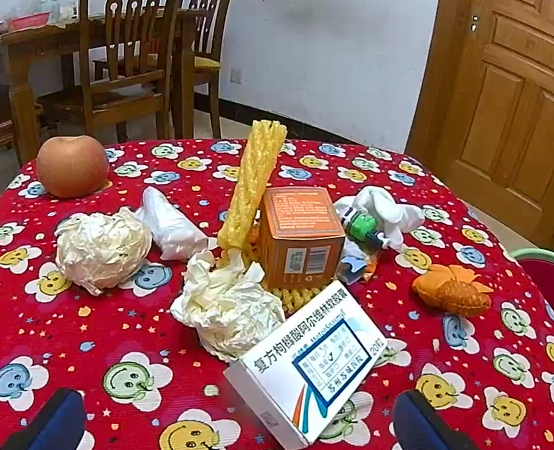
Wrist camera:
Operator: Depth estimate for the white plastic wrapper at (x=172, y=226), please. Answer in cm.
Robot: 25.6 centimetres
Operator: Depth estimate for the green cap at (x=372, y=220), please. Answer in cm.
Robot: 27.4 centimetres
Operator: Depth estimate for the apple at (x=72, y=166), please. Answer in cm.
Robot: 31.3 centimetres
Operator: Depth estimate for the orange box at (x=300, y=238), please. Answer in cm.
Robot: 20.8 centimetres
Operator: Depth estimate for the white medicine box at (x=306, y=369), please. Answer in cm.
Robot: 15.8 centimetres
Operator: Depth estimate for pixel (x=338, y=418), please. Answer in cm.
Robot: 16.8 centimetres
